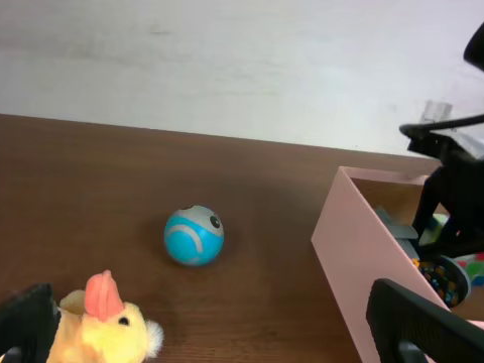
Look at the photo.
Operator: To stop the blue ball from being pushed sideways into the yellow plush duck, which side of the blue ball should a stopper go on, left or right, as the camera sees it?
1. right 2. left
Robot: 2
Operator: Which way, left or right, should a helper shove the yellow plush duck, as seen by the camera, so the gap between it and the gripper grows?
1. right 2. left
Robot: 2
